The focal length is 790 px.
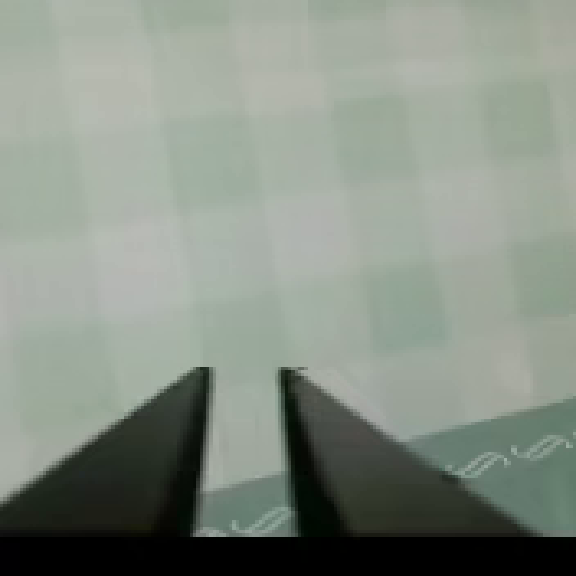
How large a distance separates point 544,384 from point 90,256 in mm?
224

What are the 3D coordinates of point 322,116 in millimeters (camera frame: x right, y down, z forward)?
(16, -79, 361)

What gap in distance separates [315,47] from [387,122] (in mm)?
48

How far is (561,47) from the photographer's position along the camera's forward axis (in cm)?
40.0

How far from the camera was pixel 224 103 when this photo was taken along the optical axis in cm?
34.8

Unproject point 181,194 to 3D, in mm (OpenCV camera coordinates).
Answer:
(-46, -41, 340)

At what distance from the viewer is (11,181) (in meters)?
0.320

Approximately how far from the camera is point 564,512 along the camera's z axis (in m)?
0.385

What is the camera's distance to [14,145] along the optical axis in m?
0.321

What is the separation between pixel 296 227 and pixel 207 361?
0.237 feet

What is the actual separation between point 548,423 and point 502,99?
0.160m

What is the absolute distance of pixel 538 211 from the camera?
39.2 centimetres

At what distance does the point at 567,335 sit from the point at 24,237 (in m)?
0.260

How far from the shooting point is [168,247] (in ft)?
1.107

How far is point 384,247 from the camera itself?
1.204 ft

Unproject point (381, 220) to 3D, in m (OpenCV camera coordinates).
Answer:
(0.043, -0.031, 0.367)

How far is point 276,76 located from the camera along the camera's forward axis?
0.356 m
